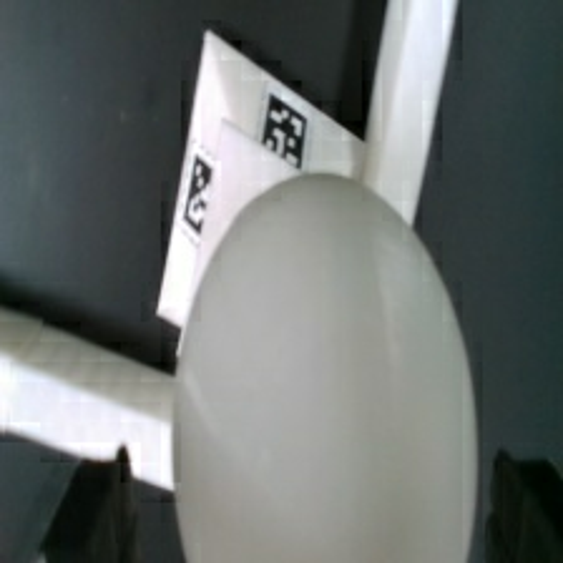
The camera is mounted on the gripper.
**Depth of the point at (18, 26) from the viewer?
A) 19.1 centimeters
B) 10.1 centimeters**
A

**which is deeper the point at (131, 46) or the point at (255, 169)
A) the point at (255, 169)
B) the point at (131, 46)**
B

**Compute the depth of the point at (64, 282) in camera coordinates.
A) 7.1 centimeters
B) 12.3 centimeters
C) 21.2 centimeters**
C

